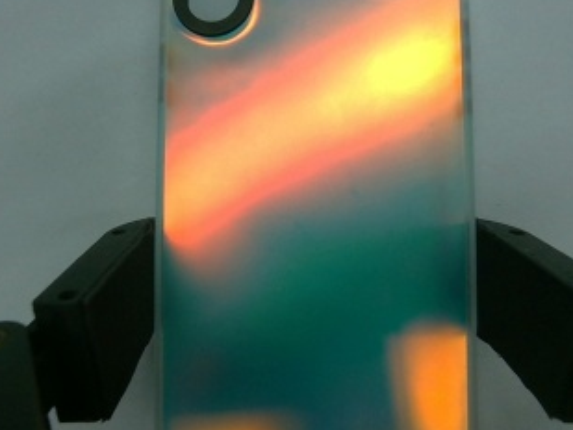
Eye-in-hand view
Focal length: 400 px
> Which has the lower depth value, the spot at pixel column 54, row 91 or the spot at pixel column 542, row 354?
The nearer to the camera, of the spot at pixel column 54, row 91 and the spot at pixel column 542, row 354, is the spot at pixel column 542, row 354.
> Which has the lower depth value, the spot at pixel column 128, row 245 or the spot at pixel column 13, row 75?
The nearer to the camera, of the spot at pixel column 128, row 245 and the spot at pixel column 13, row 75, is the spot at pixel column 128, row 245.
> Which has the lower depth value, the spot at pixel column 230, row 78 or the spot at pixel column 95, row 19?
The nearer to the camera, of the spot at pixel column 230, row 78 and the spot at pixel column 95, row 19, is the spot at pixel column 230, row 78.
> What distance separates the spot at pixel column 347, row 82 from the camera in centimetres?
The range from the camera to the spot at pixel column 347, row 82 is 8.4 cm.
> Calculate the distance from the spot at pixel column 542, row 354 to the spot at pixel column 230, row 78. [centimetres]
As the crow flies, the spot at pixel column 542, row 354 to the spot at pixel column 230, row 78 is 7.9 cm.
